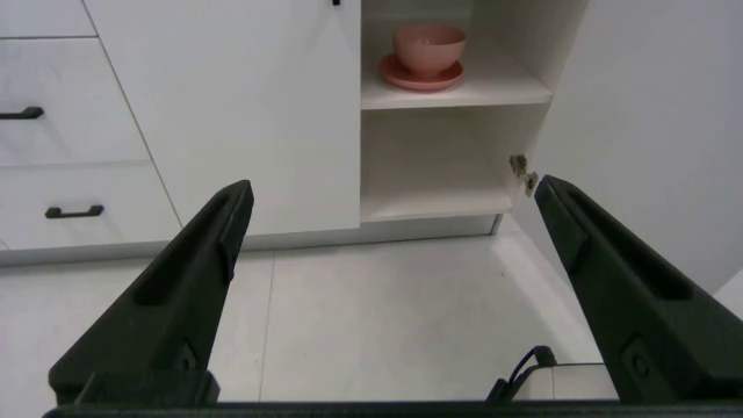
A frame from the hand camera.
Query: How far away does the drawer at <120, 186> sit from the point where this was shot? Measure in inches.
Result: 28.9 inches
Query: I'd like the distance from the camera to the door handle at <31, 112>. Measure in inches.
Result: 24.1 inches
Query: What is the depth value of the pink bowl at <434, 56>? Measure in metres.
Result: 0.717 metres
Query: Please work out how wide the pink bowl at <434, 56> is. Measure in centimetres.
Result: 12.9 centimetres
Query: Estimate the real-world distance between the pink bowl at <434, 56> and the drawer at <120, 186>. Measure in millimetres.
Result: 656 millimetres
